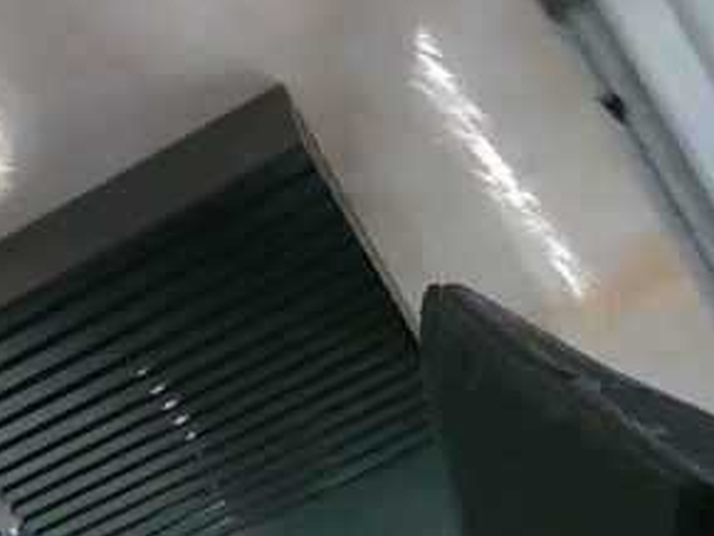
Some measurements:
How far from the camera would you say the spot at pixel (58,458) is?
about 15.0 cm
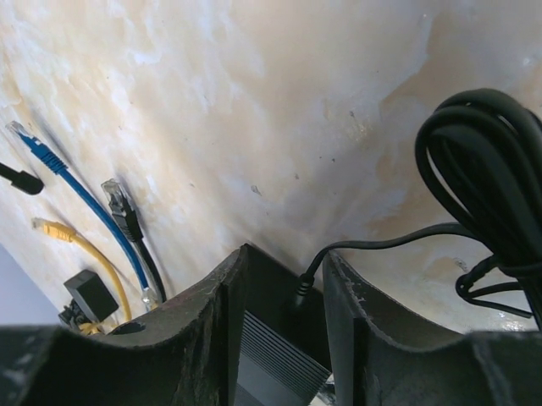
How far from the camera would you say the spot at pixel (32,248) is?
about 54.4 cm
